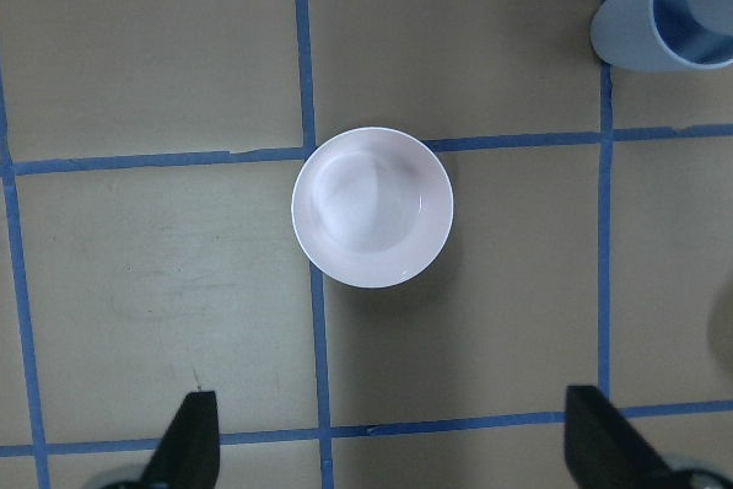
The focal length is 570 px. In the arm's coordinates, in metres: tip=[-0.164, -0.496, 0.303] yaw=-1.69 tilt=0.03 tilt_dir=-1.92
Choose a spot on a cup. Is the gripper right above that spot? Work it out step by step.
Cup: pixel (643, 27)
Where the gripper would land: (349, 225)
Gap right in the picture: about 0.186 m
Gap up in the picture: about 0.139 m
Picture right, in the arm's axes = (cos(yaw), sin(yaw)) = (cos(-1.69), sin(-1.69)) = (-0.119, -0.993)
Picture up, in the arm's axes = (-sin(yaw), cos(yaw)) = (0.993, -0.119)
Move = gap right * picture right + gap up * picture up = 0.186 * (-0.119, -0.993) + 0.139 * (0.993, -0.119) = (0.116, -0.201) m
Goal = tip + move = (-0.164, -0.496) + (0.116, -0.201) = (-0.048, -0.697) m
Distance to move = sqrt(0.116^2 + (-0.201)^2) = 0.232 m
Lined up (within 0.02 m)? 0.232 >= 0.02, so no
